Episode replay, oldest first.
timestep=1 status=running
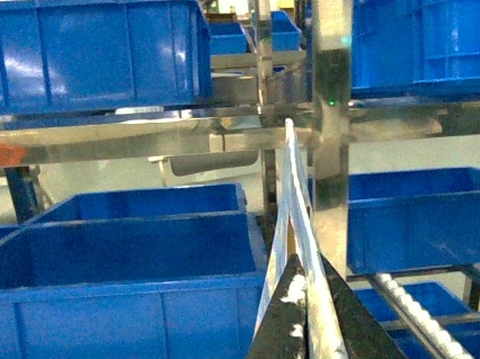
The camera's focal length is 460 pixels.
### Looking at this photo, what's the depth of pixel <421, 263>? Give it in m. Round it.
1.00 m

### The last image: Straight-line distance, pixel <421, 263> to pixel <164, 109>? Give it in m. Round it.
0.66 m

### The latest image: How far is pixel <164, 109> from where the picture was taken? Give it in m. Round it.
0.75 m

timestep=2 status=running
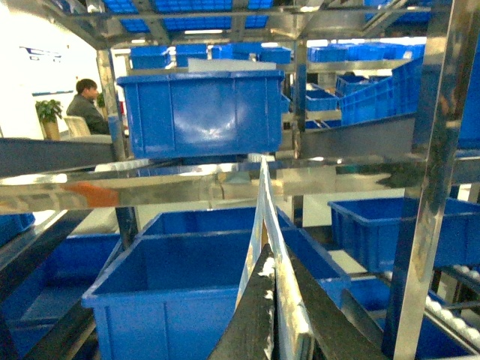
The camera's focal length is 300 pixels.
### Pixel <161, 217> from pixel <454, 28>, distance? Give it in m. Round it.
1.03 m

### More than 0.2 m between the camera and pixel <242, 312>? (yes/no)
no

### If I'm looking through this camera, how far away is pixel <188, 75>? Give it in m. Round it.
0.61 m

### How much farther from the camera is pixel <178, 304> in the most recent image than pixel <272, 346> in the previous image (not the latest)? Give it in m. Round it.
0.44 m

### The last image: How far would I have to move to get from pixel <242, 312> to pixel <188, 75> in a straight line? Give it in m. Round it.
0.61 m

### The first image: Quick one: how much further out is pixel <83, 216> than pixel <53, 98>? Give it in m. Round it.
0.55 m

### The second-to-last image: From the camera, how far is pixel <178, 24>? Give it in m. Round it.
0.71 m

